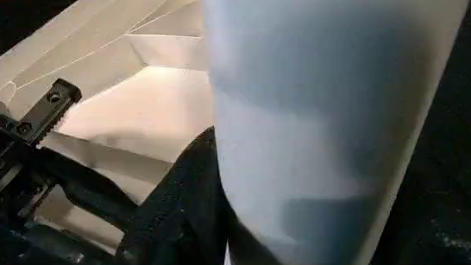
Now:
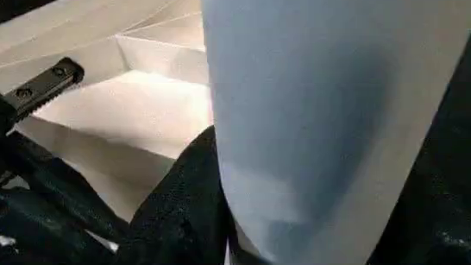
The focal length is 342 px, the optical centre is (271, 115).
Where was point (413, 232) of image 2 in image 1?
on the gripper
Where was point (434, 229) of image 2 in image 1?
on the gripper
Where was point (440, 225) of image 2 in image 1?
on the gripper
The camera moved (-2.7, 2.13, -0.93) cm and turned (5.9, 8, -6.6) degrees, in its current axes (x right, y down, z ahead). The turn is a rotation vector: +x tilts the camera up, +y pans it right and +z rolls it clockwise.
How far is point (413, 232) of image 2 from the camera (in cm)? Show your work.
Match in image 1: it moves with the camera, so can't triangulate
Depth ≈ 6.5 cm
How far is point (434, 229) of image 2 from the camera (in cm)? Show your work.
Match in image 1: it moves with the camera, so can't triangulate
Depth ≈ 6.2 cm
